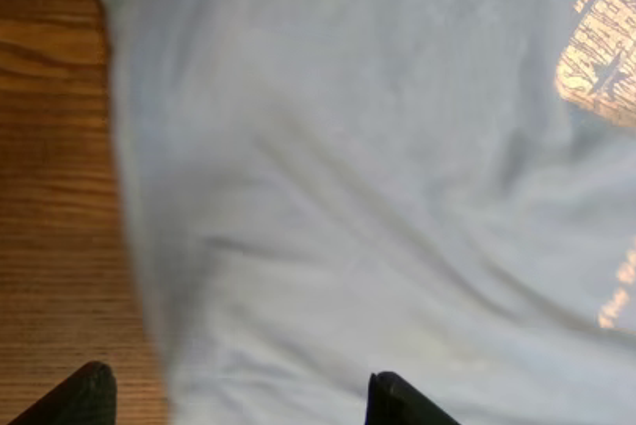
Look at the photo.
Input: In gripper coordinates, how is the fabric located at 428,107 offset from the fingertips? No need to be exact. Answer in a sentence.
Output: Move the gripper 70 mm to the right, 22 mm up and 119 mm forward.
